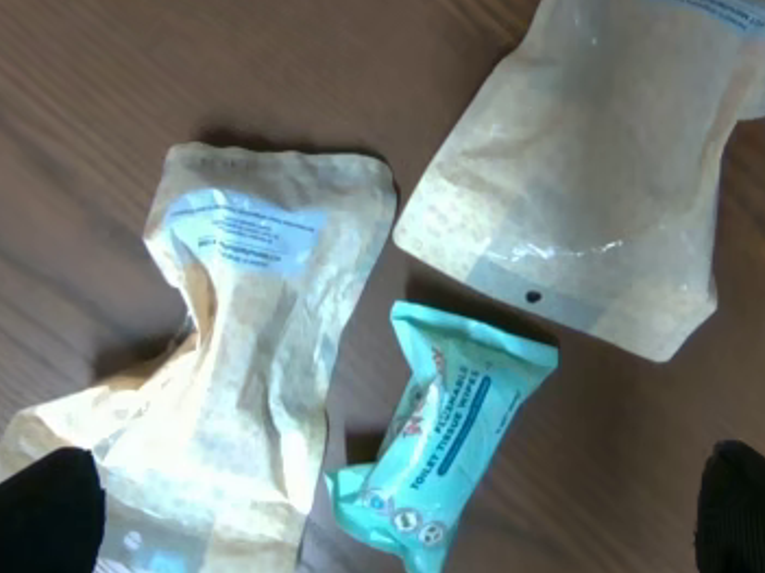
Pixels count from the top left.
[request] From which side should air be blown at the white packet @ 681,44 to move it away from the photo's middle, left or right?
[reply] Left
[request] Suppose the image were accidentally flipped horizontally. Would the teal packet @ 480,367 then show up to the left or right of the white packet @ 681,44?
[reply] Right
